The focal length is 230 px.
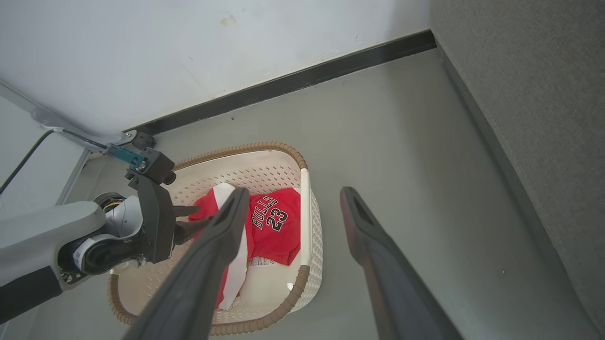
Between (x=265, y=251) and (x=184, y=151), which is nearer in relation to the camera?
(x=265, y=251)

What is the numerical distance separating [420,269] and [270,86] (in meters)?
0.514

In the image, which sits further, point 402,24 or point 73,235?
point 402,24

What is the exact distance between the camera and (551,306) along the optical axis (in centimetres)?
25.8

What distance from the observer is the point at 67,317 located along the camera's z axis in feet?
1.722

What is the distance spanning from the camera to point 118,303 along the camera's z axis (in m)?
0.299

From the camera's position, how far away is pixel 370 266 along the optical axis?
0.246 feet

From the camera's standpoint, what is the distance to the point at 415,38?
0.467m

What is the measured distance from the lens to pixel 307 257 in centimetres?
23.7

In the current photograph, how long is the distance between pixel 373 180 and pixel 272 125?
0.932 feet

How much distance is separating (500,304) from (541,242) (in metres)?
0.098

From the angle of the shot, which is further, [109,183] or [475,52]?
[109,183]

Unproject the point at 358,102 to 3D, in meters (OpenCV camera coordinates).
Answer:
(0.119, -0.186, 0.496)

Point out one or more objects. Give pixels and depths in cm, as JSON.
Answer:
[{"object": "dark baseboard", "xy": [293, 80], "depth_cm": 56.5}]

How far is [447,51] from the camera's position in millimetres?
336

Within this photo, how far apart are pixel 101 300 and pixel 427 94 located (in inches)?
32.51

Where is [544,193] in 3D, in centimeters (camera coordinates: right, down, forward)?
(21.4, 0.4, 19.7)

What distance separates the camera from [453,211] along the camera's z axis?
1.125 feet
